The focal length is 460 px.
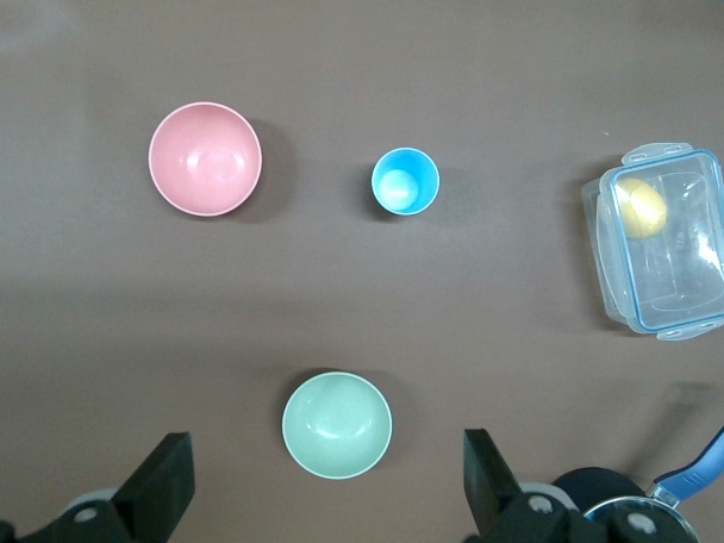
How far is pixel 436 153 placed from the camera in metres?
0.600

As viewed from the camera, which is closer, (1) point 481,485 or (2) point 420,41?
(1) point 481,485

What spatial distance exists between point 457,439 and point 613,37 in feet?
1.872

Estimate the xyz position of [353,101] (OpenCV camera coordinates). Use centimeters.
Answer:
(-1.2, -22.0, 59.5)

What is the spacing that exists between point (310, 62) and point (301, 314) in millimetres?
328

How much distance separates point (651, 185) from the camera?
0.563 metres

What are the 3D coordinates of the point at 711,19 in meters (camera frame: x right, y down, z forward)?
(0.455, -0.328, 0.596)

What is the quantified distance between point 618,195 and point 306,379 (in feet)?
1.486

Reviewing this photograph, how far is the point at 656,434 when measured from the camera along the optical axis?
0.626m

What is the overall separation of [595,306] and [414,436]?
0.981 feet

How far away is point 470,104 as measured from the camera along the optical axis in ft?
1.960

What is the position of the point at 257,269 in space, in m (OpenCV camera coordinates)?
(-0.137, -0.002, 0.606)

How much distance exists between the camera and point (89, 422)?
0.614 metres

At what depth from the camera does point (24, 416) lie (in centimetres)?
61.3

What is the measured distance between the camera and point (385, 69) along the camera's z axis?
0.593m

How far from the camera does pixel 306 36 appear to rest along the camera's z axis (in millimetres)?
589

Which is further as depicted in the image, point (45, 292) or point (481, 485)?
point (45, 292)

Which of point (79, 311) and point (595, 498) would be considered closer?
point (595, 498)

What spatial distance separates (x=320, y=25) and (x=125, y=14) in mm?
252

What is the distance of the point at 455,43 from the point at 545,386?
0.469 metres

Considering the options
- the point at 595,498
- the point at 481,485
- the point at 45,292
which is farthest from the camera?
the point at 45,292

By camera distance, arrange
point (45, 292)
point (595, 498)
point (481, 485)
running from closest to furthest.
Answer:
point (481, 485) < point (595, 498) < point (45, 292)

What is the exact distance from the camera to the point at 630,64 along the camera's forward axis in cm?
59.8
